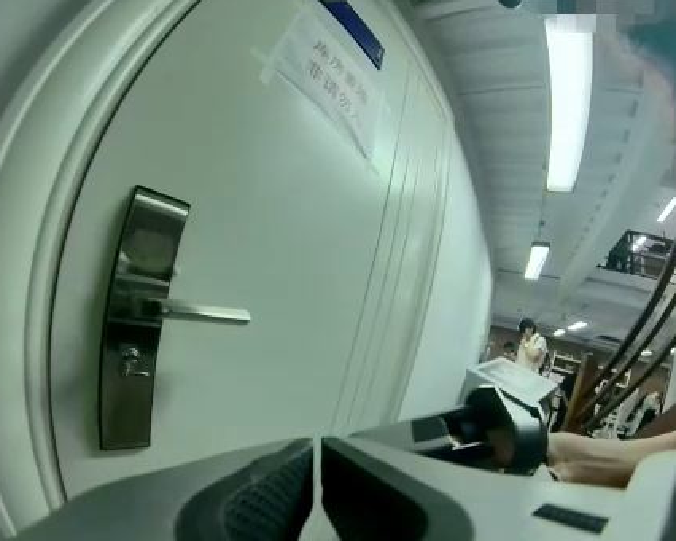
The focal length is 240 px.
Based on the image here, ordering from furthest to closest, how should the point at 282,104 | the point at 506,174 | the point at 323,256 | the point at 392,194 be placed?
1. the point at 506,174
2. the point at 392,194
3. the point at 323,256
4. the point at 282,104

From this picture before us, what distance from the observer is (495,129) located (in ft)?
4.844

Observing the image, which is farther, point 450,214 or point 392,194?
point 450,214

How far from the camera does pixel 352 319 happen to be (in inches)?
22.41

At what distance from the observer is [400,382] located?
0.824m

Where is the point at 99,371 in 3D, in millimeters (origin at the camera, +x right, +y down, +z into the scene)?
(-272, 101, 181)

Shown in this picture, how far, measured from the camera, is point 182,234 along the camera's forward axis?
0.854ft

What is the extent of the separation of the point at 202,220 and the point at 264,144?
159mm

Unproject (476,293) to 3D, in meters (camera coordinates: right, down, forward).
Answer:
(1.277, 0.172, 2.085)

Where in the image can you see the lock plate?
[139, 317]

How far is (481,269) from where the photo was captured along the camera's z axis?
2153 millimetres

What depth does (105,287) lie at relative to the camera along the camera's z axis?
0.198m

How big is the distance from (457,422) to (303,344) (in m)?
0.340

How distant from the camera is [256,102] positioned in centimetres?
33.9

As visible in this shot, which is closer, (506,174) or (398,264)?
(398,264)

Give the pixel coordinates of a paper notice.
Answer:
(331, 62)

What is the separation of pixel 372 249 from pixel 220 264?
0.395 meters

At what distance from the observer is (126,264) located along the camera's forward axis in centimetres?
21.0

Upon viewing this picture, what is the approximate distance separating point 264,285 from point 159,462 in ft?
1.054
